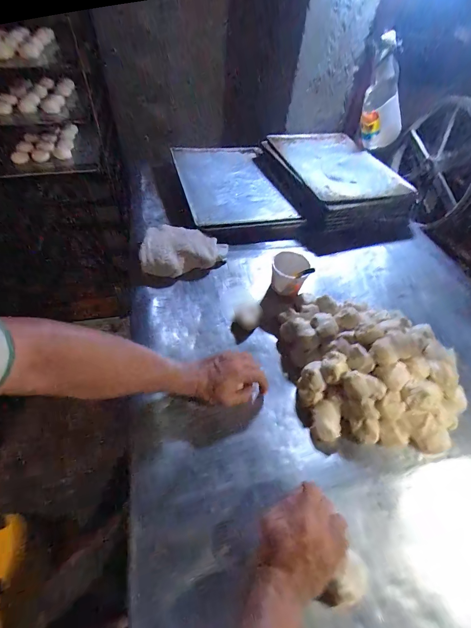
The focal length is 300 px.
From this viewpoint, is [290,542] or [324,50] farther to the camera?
[324,50]

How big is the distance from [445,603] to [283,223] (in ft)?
2.623

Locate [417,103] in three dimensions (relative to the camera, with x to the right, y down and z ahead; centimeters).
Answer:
(62.3, -72.2, 101.8)

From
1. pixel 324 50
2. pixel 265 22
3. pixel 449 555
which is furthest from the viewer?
pixel 324 50

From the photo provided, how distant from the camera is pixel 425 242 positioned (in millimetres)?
883

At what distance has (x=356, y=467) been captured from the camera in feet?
1.543

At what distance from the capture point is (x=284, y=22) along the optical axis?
0.743 m

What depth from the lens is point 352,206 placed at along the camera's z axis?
839 millimetres

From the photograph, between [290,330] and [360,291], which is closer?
[290,330]

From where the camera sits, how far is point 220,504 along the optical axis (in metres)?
0.428

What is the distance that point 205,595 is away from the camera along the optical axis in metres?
0.363

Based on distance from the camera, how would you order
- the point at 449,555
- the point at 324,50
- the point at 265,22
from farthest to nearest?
the point at 324,50 > the point at 265,22 > the point at 449,555

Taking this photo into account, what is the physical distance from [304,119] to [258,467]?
1.128 m

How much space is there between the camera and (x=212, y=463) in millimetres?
462

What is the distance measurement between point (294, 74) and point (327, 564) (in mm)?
1166

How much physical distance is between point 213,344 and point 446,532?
484mm

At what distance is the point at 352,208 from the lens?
0.838 meters

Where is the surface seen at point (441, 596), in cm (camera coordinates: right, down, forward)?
(27.0, 37.0, 38.9)

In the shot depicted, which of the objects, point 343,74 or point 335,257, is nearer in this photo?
point 335,257

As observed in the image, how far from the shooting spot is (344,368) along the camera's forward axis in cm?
52.4

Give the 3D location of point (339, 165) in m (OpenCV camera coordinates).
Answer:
(0.332, -0.475, 0.949)

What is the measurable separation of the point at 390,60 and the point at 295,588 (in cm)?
127.4

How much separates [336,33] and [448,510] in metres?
1.172
